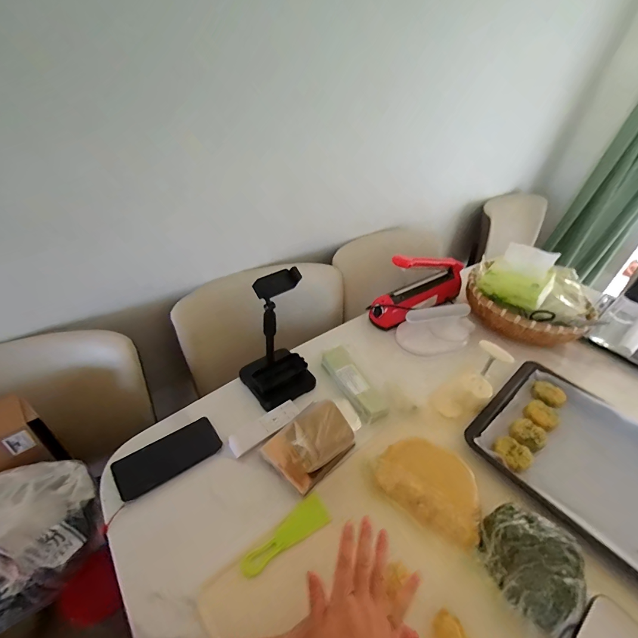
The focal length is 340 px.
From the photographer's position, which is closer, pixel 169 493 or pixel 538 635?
pixel 538 635

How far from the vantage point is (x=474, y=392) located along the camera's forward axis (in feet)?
2.199

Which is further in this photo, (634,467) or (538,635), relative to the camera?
(634,467)

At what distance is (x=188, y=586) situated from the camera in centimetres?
45.2

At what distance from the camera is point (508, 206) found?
142.0cm

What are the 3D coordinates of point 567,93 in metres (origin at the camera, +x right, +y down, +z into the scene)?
(1.085, -0.984, 1.487)

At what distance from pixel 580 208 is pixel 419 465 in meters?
1.574

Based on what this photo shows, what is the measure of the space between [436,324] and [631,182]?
4.130 ft

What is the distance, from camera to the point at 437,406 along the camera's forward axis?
0.676 metres

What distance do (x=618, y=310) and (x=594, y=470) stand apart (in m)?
0.421

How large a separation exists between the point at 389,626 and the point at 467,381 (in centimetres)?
43.2

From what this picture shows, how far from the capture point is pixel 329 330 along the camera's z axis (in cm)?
84.1

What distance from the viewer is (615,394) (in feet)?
2.635

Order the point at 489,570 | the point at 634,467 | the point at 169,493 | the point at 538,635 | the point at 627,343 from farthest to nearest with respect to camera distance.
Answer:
the point at 627,343, the point at 634,467, the point at 169,493, the point at 489,570, the point at 538,635

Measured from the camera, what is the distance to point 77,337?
2.089 feet

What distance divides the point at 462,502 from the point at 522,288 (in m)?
0.504

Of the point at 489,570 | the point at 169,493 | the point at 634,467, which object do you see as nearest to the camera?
the point at 489,570

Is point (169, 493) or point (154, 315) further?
point (154, 315)

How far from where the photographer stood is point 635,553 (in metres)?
0.502

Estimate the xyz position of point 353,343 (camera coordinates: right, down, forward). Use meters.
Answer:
(0.083, 0.059, 0.807)

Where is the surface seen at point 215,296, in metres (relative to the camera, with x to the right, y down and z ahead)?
(-0.220, -0.049, 0.723)

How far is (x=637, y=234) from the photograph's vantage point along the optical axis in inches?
57.62

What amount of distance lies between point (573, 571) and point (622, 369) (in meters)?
0.627
